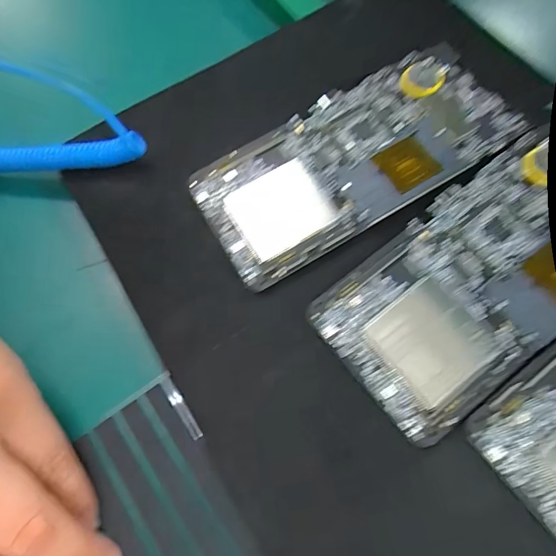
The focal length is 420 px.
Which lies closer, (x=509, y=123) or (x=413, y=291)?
(x=413, y=291)

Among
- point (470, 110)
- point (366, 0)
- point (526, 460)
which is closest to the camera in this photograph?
point (526, 460)

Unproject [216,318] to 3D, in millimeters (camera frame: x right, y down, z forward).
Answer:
(-28, 18, 186)

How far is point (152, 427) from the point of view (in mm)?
179

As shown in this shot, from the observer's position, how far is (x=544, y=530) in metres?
0.14

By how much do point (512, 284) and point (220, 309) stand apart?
0.12 m

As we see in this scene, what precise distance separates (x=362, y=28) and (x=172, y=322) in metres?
0.22

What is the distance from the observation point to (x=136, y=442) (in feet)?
0.58

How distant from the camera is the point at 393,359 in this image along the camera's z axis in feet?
0.55

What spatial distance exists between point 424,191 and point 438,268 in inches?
1.47

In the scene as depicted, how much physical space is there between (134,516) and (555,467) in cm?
16.2

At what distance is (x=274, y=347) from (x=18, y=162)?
0.17 metres

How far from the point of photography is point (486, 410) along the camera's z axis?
16.1cm

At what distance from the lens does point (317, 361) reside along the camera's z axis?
176 millimetres

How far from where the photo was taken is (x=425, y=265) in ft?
0.60

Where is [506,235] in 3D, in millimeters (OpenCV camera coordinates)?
(100, -19, 183)

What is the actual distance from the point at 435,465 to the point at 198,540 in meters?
0.10

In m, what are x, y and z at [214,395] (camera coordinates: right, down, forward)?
(-0.027, 0.051, 0.181)

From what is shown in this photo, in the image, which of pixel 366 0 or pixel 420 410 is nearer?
pixel 420 410

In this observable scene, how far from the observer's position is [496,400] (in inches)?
6.34

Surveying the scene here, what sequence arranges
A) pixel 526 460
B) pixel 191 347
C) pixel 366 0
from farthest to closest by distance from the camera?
pixel 366 0
pixel 191 347
pixel 526 460

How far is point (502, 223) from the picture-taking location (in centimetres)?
18.5

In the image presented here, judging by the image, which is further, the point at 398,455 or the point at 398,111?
the point at 398,111
